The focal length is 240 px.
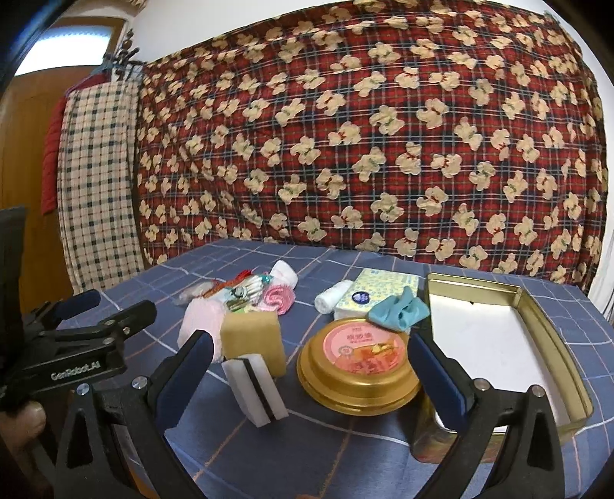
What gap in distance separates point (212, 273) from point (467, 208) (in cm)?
60.3

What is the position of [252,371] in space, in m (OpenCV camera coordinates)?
(-0.041, 0.077, 0.153)

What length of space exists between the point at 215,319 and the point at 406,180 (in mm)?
474

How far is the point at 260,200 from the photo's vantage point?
62.5cm

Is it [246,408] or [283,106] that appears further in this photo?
[283,106]

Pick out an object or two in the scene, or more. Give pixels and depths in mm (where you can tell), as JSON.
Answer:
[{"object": "rolled pink towel", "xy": [278, 299], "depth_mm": 333}, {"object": "yellow sponge", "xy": [255, 339], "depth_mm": 206}, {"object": "tissue pack", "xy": [377, 295], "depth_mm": 283}, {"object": "white roll", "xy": [332, 299]}, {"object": "round gold tin", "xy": [359, 370], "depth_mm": 171}, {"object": "open gold rectangular tin", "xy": [553, 337]}]

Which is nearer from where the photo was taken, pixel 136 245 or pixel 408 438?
pixel 408 438

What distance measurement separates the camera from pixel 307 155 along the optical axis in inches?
20.67

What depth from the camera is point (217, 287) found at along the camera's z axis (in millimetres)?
353

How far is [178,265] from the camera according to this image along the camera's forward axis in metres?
0.512

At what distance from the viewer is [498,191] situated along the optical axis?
0.409m

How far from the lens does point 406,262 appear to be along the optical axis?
0.532m

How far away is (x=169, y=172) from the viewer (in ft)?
2.446

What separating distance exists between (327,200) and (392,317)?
16.19 inches

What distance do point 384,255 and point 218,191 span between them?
52.8 centimetres

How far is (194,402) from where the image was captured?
0.184 meters

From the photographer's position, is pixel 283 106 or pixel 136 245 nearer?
pixel 283 106

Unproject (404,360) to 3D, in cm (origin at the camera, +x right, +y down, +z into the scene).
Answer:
(8.0, 8.1, 17.6)
